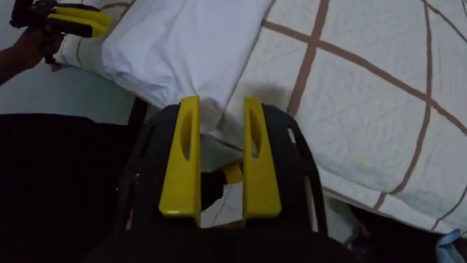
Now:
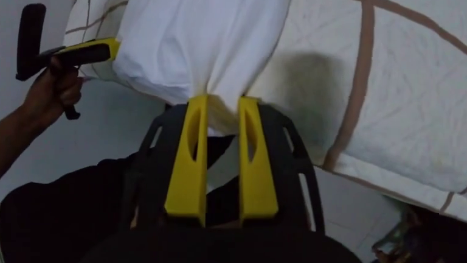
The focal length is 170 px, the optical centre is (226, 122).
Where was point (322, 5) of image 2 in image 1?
[278, 43]
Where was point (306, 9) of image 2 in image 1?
[266, 44]
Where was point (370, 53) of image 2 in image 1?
[306, 80]
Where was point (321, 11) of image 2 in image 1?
[276, 47]
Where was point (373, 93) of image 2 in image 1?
[304, 108]
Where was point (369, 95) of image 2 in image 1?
[301, 109]
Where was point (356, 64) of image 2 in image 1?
[294, 87]
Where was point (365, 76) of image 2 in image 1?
[300, 96]
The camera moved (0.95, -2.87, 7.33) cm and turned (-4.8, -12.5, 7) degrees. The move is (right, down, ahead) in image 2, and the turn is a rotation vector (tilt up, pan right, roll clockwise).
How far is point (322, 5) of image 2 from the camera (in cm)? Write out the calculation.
In image 1: (278, 43)
Lens distortion: too large to triangulate
Depth ≈ 15.9 cm
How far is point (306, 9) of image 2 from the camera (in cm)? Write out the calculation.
In image 1: (266, 44)
Lens distortion: too large to triangulate
Depth ≈ 16.8 cm
